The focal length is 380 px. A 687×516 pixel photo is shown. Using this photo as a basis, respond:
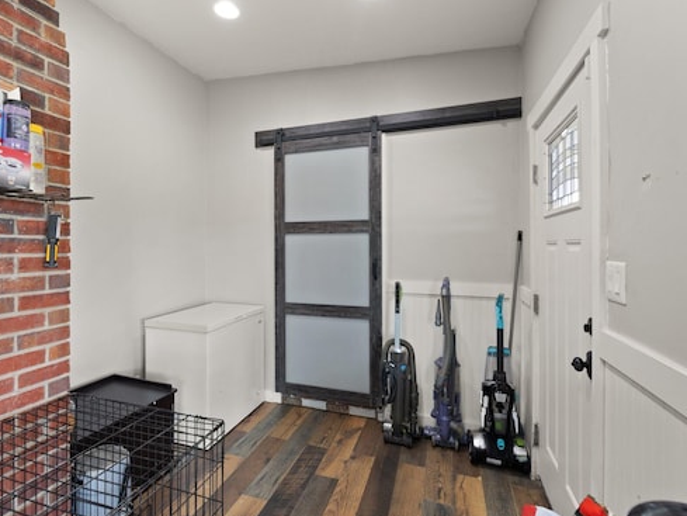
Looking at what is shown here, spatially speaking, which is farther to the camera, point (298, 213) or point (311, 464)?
point (298, 213)

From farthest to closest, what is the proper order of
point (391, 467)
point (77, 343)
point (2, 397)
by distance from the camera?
point (391, 467)
point (77, 343)
point (2, 397)

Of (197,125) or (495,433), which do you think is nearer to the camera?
(495,433)

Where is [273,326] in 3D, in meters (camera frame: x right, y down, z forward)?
(-0.60, 0.57, 3.15)

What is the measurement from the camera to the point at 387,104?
2869 mm

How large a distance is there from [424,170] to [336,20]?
118cm

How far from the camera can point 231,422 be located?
2647 mm

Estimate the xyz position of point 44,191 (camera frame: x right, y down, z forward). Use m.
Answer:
(-1.16, -0.25, 1.34)

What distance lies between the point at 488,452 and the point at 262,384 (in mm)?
1692

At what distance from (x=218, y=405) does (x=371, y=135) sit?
221 cm

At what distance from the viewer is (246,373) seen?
113 inches

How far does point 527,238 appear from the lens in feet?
8.16

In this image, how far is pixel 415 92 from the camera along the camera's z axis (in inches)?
111

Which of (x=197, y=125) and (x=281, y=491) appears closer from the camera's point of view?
(x=281, y=491)

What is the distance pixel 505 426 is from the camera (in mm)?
2413

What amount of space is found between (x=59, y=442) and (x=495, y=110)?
9.96 feet

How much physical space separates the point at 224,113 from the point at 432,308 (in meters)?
2.36

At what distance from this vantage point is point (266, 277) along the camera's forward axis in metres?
3.16

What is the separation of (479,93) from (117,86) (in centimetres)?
243

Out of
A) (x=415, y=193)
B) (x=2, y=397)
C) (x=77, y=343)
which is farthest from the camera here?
(x=415, y=193)

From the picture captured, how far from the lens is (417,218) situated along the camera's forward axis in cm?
287

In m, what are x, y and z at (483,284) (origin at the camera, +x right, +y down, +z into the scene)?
(0.96, 0.18, 2.77)

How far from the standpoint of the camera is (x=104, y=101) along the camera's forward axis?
6.98 feet
